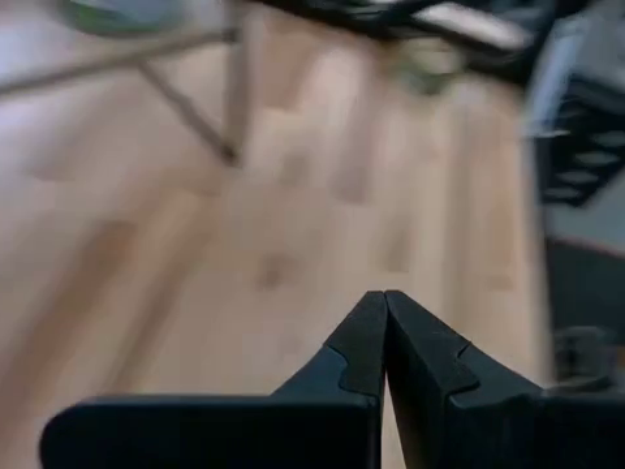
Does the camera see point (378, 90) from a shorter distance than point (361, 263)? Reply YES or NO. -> NO.
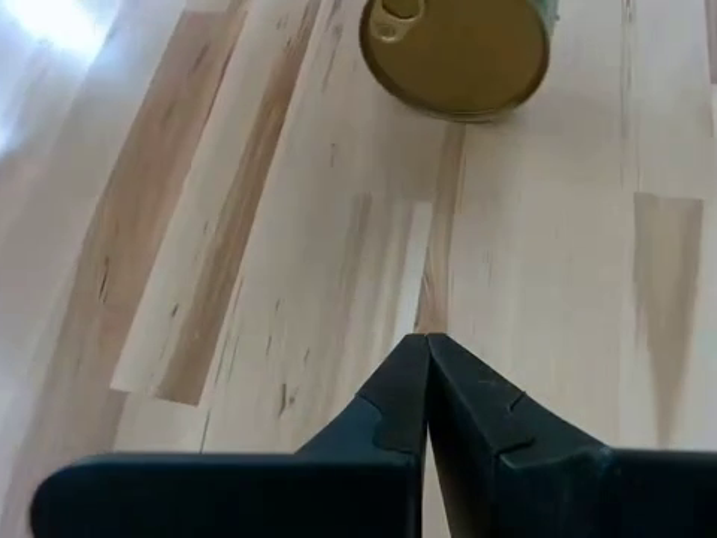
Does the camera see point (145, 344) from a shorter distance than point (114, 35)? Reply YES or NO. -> YES.
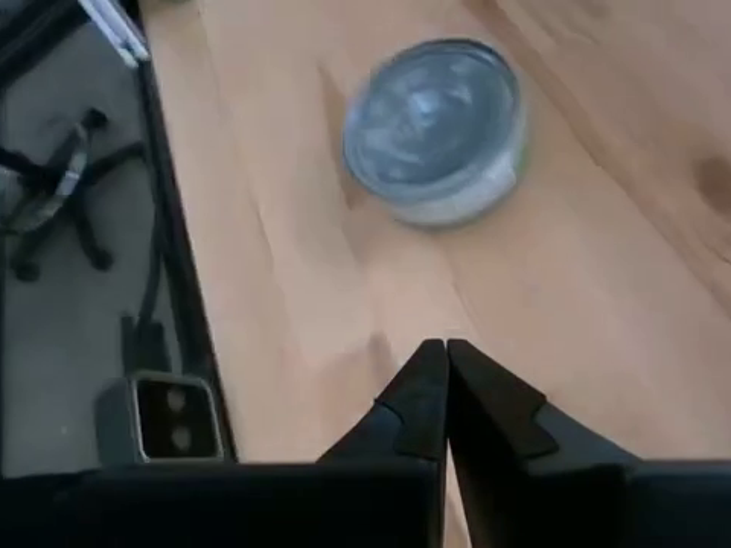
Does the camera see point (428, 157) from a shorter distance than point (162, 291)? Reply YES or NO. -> YES.
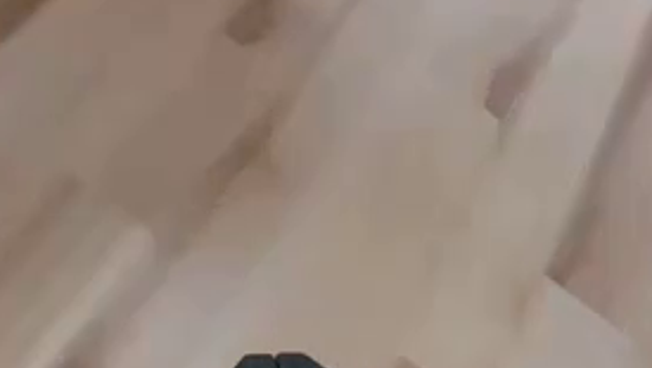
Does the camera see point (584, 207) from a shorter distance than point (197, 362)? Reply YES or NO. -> NO.
